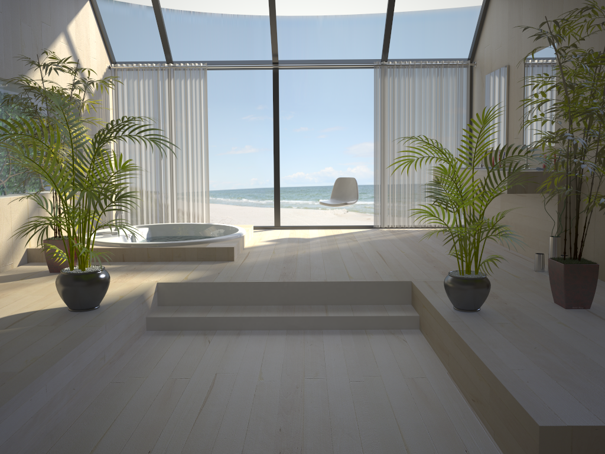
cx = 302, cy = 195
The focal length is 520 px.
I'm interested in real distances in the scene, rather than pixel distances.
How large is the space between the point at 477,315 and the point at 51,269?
320 cm

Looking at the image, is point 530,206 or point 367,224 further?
point 367,224

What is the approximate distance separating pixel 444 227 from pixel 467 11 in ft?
37.3

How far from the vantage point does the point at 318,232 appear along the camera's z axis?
6.47 m

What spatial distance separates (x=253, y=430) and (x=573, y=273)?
199 cm

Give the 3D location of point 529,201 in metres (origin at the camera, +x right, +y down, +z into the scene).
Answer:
(2.01, 0.05, 4.62)

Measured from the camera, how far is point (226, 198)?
16730 mm

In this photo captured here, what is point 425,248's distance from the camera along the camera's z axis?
5.17 metres

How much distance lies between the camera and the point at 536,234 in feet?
14.7

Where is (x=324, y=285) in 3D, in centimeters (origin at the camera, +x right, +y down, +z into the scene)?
(16, 65, 376)

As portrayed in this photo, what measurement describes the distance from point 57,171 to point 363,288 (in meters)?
2.15

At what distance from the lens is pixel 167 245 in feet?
15.2

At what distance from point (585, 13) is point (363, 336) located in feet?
9.57

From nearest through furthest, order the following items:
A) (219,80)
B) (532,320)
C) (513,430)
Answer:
(513,430)
(532,320)
(219,80)

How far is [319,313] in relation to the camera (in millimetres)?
3561

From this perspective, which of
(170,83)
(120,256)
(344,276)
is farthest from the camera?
(170,83)

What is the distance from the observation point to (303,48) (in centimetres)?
1672

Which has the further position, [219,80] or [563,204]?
[219,80]

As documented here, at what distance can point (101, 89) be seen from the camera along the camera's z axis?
14.4 feet

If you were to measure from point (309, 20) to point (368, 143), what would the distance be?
14.2 feet

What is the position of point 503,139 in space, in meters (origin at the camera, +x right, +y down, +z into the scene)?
(2.12, -0.60, 5.53)

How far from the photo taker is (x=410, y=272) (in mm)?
4062
